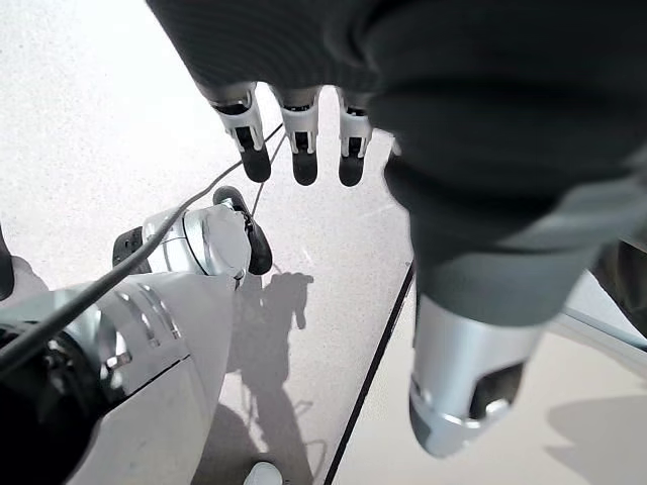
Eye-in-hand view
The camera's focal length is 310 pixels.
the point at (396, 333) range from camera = 0.787 meters
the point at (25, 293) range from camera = 0.609 meters
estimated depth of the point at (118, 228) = 0.623 meters
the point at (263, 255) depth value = 0.686 meters
